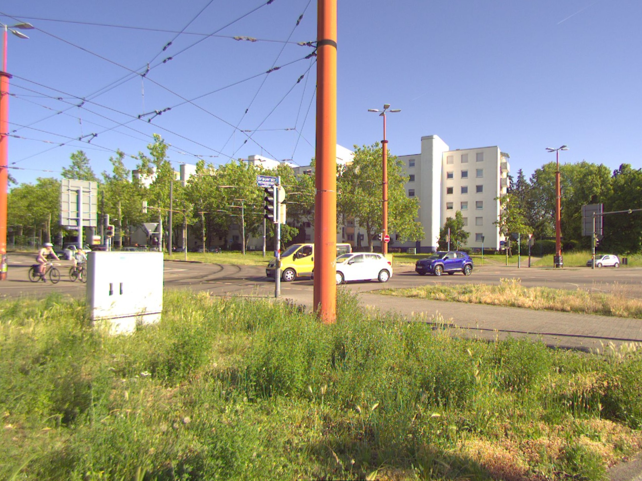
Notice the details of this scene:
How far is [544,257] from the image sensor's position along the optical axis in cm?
5099

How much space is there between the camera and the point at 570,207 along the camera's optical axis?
72387 mm

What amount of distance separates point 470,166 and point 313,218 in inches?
2712

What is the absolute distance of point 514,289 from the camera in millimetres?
12044

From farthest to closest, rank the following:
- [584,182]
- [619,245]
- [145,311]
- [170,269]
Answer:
1. [584,182]
2. [619,245]
3. [170,269]
4. [145,311]

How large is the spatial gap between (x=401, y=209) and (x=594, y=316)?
154ft

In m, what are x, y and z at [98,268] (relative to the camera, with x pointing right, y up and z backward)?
(-3.64, -0.45, -6.76)

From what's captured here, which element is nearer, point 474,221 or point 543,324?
point 543,324

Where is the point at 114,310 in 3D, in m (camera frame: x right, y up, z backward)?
(-3.50, -1.14, -6.96)

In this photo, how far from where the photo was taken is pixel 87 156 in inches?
2315

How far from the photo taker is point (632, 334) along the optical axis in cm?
668

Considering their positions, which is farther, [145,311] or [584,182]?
[584,182]

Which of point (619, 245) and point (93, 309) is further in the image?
point (619, 245)

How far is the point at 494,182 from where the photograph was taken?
67587 millimetres

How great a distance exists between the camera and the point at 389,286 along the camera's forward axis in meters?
14.2

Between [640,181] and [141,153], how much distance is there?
66921 millimetres

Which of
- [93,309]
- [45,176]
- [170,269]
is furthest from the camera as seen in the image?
[45,176]

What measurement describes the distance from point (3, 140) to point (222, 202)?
1966 inches

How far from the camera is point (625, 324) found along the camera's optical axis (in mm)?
7567

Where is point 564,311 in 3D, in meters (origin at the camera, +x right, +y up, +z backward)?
(5.99, -1.67, -9.32)

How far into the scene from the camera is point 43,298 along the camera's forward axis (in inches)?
327

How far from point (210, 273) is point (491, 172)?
191 ft

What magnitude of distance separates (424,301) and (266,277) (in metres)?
12.4
